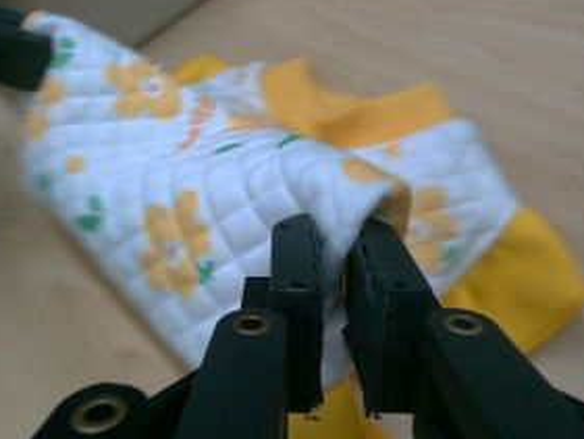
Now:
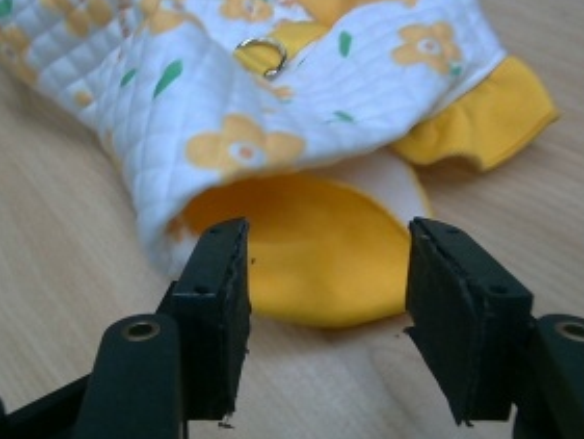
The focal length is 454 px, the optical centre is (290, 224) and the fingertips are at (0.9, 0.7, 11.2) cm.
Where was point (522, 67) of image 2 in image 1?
[540, 225]
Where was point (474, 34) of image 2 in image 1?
[475, 185]
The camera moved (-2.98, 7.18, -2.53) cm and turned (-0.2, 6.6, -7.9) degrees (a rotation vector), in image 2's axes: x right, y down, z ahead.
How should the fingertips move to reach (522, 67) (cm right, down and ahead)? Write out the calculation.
Same point in image 1: (540, 225)
Lens distortion: small
Corrected for the turn = (540, 225) rotated by (0.2, -6.6, 7.9) degrees = (474, 252)
Shift in y = 252 - 67 = 185 px
Pixels from centre = 252 - 224 = 28 px
Depth = (focal length * move down - pixels from centre * move ahead) / shift = (454 * 7.18 - 28 * (-2.53)) / 185 = (3259.72 - (-70.84)) / 185 = 3330.56 / 185 = 18.0 cm
Right of the camera = (x - centre x) * depth / focal length = (522 - 290) * 18.0 / 454 = 9.2 cm
Down from the camera = (y - centre y) * depth / focal length = (67 - 224) * 18.0 / 454 = -6.2 cm
From the fingertips = (right, down, depth) - fingertips = (9.2, -6.2, 18.0) - (0.9, 0.7, 11.2) = (8.3, -6.9, 6.8) cm
Between the fingers? no
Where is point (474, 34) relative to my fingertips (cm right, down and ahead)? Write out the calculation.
Same point in image 1: (475, 185)
Lens distortion: small
Corrected for the turn = (475, 185) rotated by (0.2, -6.6, 7.9) degrees = (420, 206)
Shift in y = 206 - 34 = 172 px
Pixels from centre = 206 - 224 = -18 px
Depth = (focal length * move down - pixels from centre * move ahead) / shift = (454 * 7.18 - (-18) * (-2.53)) / 172 = (3259.72 - 45.54) / 172 = 3214.18 / 172 = 18.7 cm
Right of the camera = (x - centre x) * depth / focal length = (474 - 290) * 18.7 / 454 = 7.6 cm
Down from the camera = (y - centre y) * depth / focal length = (34 - 224) * 18.7 / 454 = -7.8 cm
From the fingertips = (right, down, depth) - fingertips = (7.6, -7.8, 18.7) - (0.9, 0.7, 11.2) = (6.7, -8.5, 7.5) cm
Between the fingers? no
